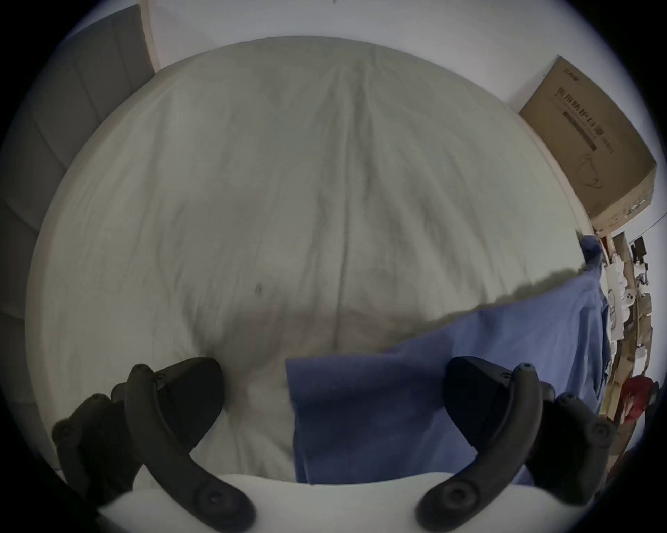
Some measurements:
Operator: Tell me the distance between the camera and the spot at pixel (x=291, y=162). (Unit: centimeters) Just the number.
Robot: 8.9
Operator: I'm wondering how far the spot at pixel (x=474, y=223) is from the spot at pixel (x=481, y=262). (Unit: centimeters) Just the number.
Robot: 2.4
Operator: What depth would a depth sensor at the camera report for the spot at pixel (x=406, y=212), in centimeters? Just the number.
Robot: 8.7
